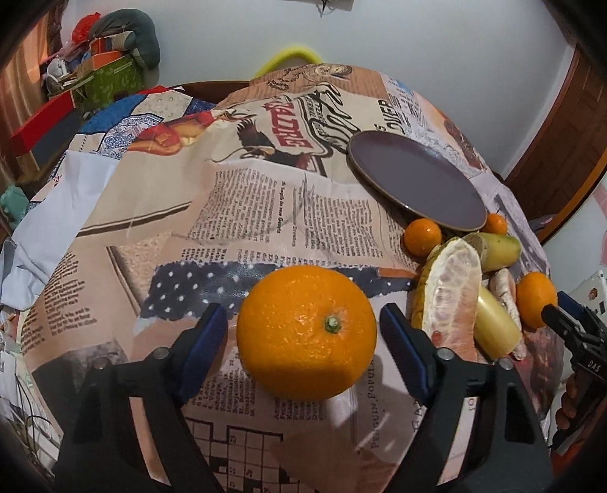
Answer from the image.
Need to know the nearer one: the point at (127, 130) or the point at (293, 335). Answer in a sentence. Comparing the point at (127, 130) with the point at (293, 335), the nearer to the camera is the point at (293, 335).
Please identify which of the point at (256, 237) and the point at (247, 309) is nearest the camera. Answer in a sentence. Of the point at (256, 237) and the point at (247, 309), the shallower in depth is the point at (247, 309).
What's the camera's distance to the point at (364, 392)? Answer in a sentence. The camera's distance to the point at (364, 392) comes out to 4.4 inches.
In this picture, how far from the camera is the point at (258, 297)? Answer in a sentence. The camera's distance to the point at (258, 297) comes out to 3.7 inches.
